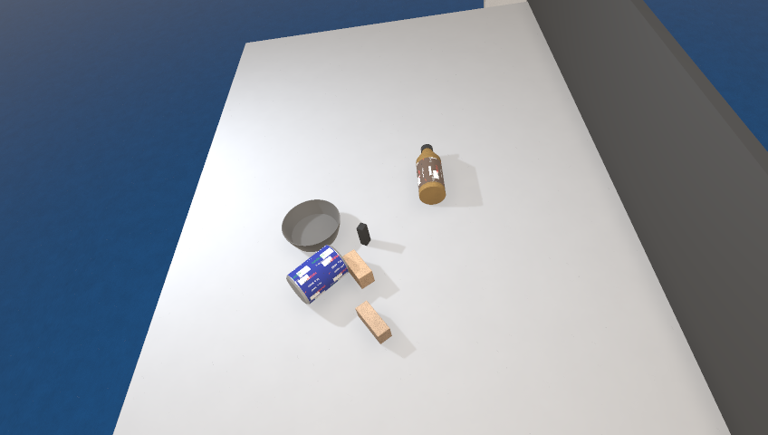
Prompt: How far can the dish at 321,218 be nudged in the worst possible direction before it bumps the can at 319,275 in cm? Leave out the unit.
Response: 2.2

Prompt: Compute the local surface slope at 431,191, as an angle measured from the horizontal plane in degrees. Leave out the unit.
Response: 89

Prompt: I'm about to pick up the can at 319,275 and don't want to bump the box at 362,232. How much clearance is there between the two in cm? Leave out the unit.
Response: 6.9

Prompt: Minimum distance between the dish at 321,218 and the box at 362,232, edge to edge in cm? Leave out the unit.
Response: 5.0

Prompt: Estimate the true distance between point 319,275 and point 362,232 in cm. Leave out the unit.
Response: 13.8

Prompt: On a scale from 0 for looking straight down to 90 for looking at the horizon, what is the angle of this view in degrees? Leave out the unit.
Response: 41

